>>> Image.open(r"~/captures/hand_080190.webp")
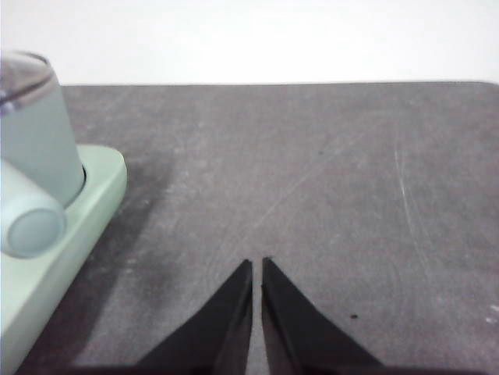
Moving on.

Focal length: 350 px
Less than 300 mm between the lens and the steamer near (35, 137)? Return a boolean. True
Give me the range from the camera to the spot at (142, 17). 636 mm, roughly.
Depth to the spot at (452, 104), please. The spot at (452, 104) sits about 580 mm away.
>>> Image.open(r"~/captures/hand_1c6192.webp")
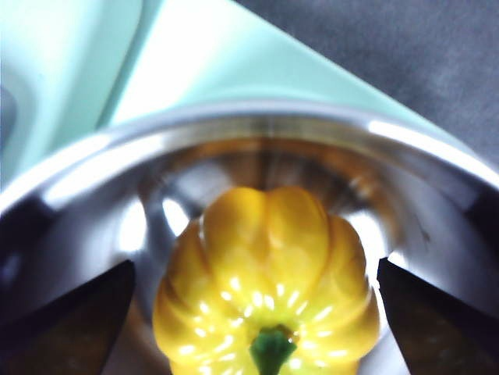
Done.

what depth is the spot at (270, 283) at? I'd estimate 98 mm.
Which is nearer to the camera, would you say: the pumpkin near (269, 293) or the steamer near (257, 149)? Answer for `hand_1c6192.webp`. The pumpkin is in front.
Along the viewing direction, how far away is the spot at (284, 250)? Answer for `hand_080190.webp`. 301 mm, roughly.
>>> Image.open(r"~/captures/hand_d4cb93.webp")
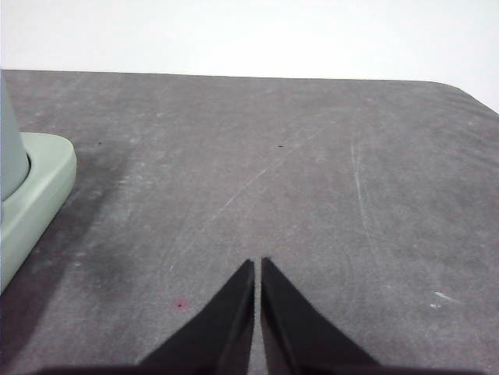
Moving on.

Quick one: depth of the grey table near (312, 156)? Close to 431 mm.
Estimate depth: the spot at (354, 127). The camera is 511 mm from the spot at (354, 127).
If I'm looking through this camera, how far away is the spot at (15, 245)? 228 mm, roughly.
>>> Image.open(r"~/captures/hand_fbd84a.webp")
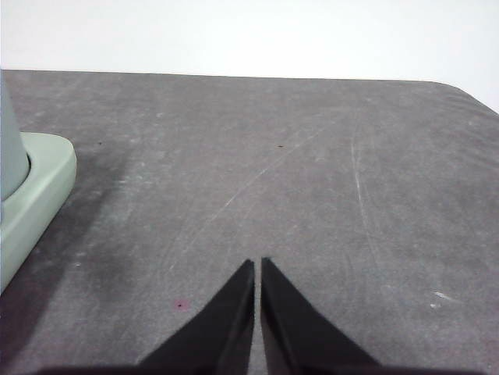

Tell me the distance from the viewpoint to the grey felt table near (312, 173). I'd estimate 399 mm.
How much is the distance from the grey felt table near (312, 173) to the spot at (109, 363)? 270 mm or so.
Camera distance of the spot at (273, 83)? 662 mm or so.
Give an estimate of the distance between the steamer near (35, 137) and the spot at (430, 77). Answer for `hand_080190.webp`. Straight line: 667 mm.
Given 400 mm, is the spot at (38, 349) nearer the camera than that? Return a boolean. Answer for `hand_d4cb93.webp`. True
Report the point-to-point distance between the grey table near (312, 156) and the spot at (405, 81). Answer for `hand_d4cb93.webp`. The distance is about 400 mm.
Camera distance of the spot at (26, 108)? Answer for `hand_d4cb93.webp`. Roughly 507 mm from the viewpoint.
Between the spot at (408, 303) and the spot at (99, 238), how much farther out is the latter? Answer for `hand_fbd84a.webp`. Something like 39 mm.
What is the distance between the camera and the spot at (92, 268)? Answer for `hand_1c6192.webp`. Roughly 166 mm from the viewpoint.
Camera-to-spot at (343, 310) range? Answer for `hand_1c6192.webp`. Close to 102 mm.
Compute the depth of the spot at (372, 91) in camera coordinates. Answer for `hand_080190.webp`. Roughly 640 mm from the viewpoint.
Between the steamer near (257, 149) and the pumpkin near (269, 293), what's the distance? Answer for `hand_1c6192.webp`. That's roughly 81 mm.
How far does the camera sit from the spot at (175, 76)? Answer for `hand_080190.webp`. It's about 686 mm away.
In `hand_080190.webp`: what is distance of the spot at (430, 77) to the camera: 668 mm from the camera.
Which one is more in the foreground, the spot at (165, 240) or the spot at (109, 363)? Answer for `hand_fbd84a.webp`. The spot at (109, 363), by the look of it.
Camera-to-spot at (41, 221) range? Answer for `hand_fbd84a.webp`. Looks like 260 mm.
